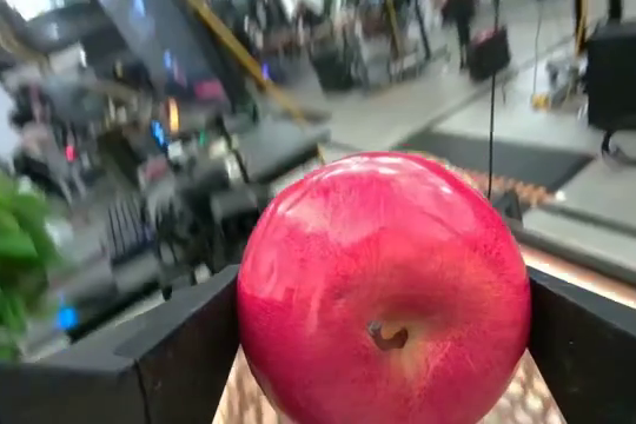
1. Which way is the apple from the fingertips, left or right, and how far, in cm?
left by 0.3 cm
